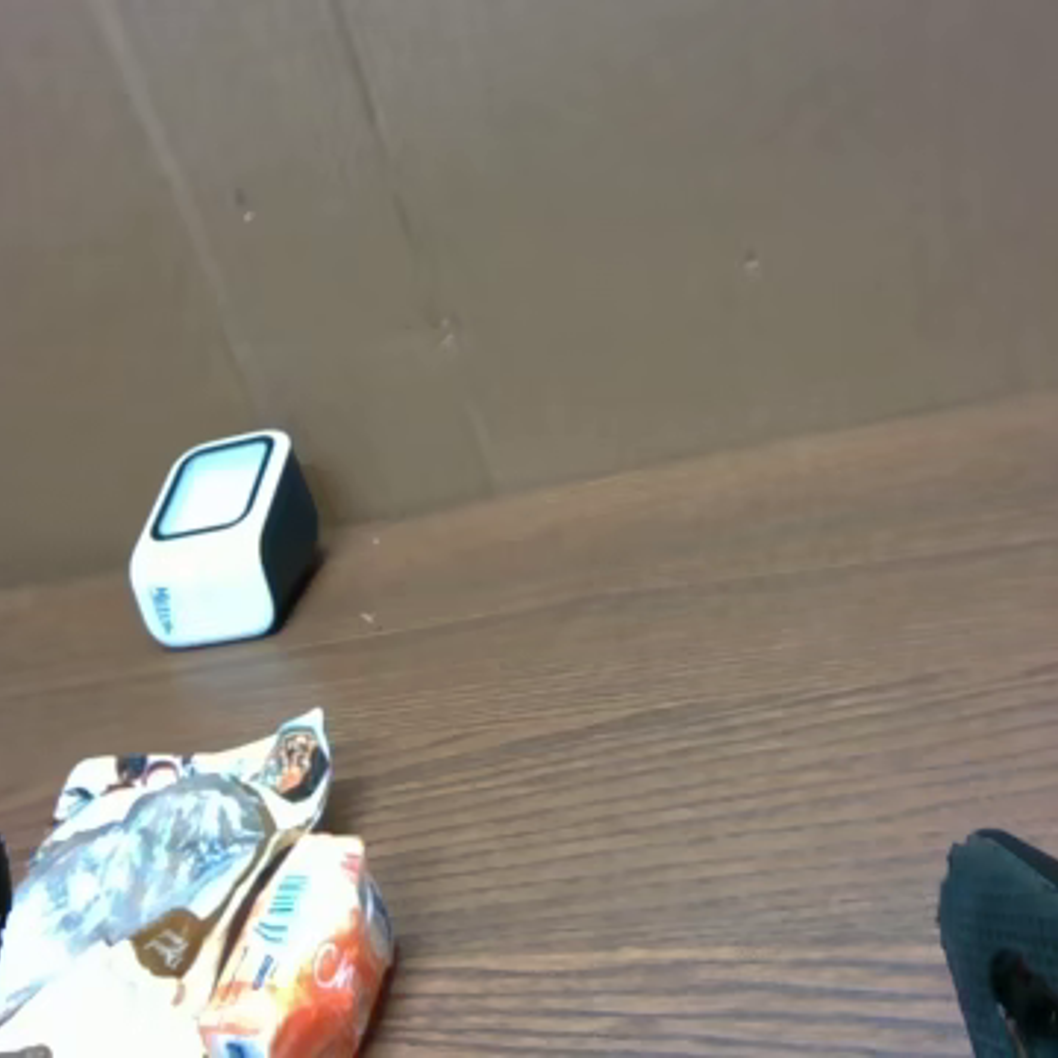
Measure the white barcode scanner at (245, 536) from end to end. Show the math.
Real size: about 11.7 cm
Endpoints: (131, 559), (316, 522)
Size in pixels = sqrt((316 - 131)^2 + (559 - 522)^2) = 189 px
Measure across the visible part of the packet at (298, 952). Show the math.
Real size: about 4.8 cm
Endpoints: (244, 928), (378, 989)
Size in pixels = sqrt((378 - 244)^2 + (989 - 928)^2) = 147 px
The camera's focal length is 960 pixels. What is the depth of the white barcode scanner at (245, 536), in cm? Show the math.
Depth = focal length * real size / size in pixels = 960 * 11.7 / 189 = 59.4 cm
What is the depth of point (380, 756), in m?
0.434
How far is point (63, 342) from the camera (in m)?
0.676
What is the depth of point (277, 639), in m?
0.565
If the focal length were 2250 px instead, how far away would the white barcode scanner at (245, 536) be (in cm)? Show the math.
Depth = focal length * real size / size in pixels = 2250 * 11.7 / 189 = 139.3 cm
